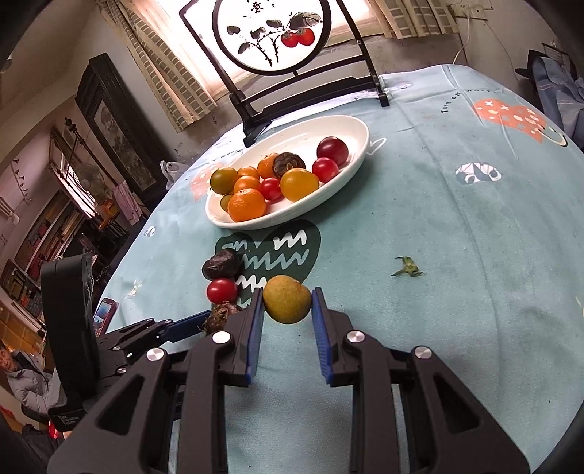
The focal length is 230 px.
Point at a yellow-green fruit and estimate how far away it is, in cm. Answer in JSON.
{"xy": [287, 298], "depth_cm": 10.9}
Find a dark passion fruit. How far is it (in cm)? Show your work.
Location: (284, 162)
Edges: (272, 169), (300, 158)
Apparent size = √((300 − 272)² + (169 − 158)²) = 30 px
Actual size ≈ 3.9 cm
Depth = focal length × actual size ÷ apparent size = 230 × 3.9 ÷ 30 = 29.9 cm
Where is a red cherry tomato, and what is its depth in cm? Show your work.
Location: (325, 168)
Edges: (316, 176), (334, 160)
Apparent size = √((334 − 316)² + (176 − 160)²) = 24 px
Actual size ≈ 2.7 cm
Depth = focal length × actual size ÷ apparent size = 230 × 2.7 ÷ 24 = 25.9 cm
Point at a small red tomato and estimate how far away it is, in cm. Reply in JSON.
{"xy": [222, 290], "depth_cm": 20.4}
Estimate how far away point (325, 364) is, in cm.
7.4
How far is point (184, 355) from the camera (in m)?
0.072
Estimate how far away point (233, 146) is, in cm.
59.2
